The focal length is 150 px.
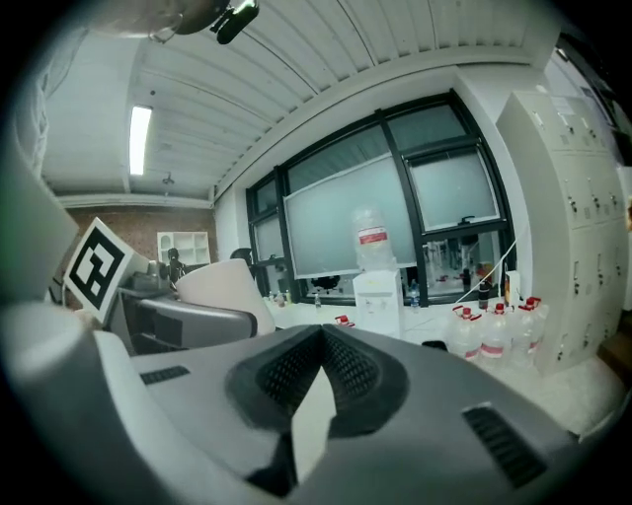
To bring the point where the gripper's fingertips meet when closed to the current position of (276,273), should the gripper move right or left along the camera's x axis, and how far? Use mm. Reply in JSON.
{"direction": "left", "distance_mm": 725}

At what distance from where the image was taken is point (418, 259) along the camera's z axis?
4.050ft

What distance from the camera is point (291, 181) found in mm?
2220

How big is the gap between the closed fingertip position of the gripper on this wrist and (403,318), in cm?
124.8

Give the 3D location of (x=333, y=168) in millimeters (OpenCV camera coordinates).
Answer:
(179, -1105, 1800)

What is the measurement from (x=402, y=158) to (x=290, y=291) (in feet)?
7.081

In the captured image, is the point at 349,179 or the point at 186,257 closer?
the point at 349,179

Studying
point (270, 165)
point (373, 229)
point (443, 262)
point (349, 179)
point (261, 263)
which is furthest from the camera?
point (261, 263)

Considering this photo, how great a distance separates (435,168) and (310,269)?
6.147 ft

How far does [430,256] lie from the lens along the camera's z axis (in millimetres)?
1277

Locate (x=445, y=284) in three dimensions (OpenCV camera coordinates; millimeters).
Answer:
(1276, 325, 1233)

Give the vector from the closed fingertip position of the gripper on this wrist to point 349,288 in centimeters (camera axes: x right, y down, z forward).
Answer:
(37.5, 39.6, 171.0)

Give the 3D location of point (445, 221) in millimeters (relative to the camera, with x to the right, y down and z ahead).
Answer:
(1168, -289, 1130)

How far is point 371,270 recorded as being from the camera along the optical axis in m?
1.012

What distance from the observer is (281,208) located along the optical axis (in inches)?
85.05

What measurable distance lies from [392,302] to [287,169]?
2366 mm

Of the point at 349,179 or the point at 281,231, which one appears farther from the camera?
the point at 281,231

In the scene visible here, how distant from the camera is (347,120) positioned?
1447 mm

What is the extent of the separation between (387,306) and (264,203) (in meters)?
2.599

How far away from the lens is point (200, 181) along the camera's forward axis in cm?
238.7

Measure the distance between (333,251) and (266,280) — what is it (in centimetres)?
155.3

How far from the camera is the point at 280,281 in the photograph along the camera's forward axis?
97.07 inches

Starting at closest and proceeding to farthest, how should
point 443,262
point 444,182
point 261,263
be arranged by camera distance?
point 444,182
point 443,262
point 261,263

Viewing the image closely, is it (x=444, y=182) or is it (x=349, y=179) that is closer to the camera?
(x=444, y=182)

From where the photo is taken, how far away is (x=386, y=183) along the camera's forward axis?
1.404m

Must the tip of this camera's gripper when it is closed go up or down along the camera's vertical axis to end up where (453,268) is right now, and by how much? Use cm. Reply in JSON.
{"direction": "down", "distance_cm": 10.8}

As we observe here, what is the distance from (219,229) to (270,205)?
144.2cm
